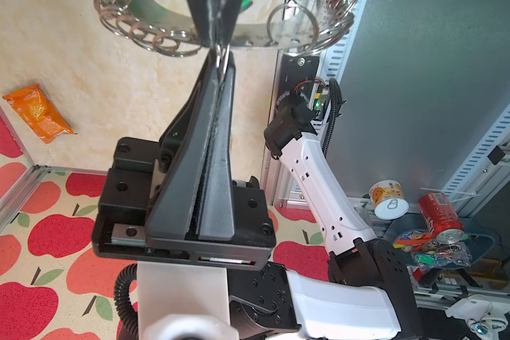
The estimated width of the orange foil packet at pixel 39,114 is 8.4cm.
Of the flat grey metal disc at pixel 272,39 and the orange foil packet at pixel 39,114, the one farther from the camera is the orange foil packet.
